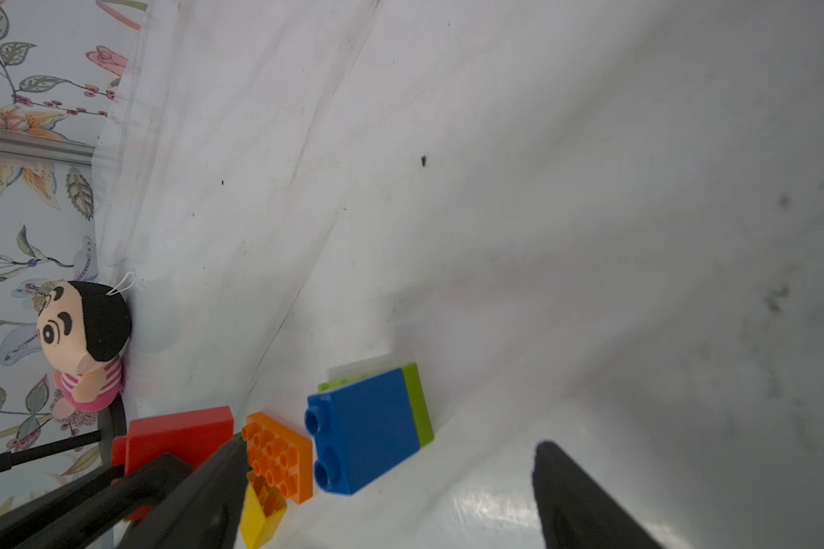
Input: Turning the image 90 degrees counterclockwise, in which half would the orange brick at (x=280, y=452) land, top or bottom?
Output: bottom
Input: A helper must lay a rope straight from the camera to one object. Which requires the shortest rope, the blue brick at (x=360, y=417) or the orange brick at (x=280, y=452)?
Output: the blue brick
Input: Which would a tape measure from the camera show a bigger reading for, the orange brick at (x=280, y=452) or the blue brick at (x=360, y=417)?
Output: the orange brick
